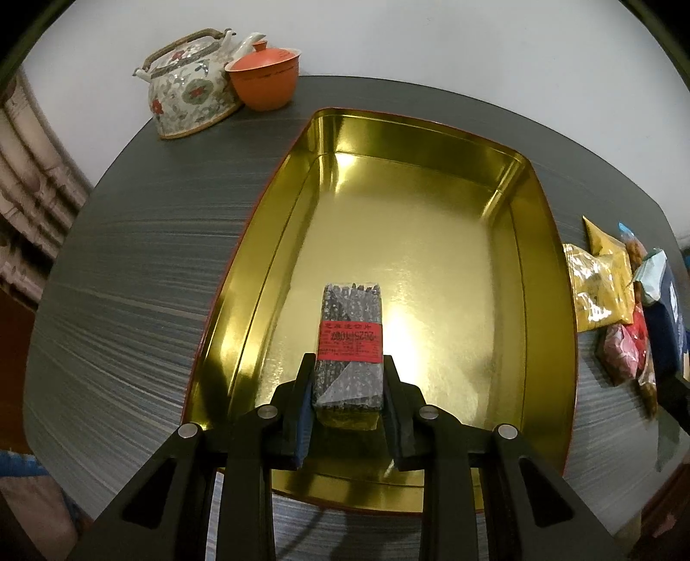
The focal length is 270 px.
Point (214, 134) and the dark speckled snack bar seen at (350, 340): which one is nearer to the camera?

the dark speckled snack bar seen at (350, 340)

Report the point-to-point distance between the gold-lined tin seen at (548, 276) and the dark speckled snack bar seen at (350, 340). Answer in inches.

5.2 inches

Estimate, in the real 3D scene, the distance from point (460, 296) to point (214, 134). Answer in inches.

11.6 inches

Distance of the gold-lined tin seen at (548, 276) from the lens? Answer in inches.

5.1 inches

Calculate the distance from point (158, 276) to point (377, 83). Answer in inches.

14.1 inches

Say the depth of point (142, 417). Answer in inches.

4.8 inches

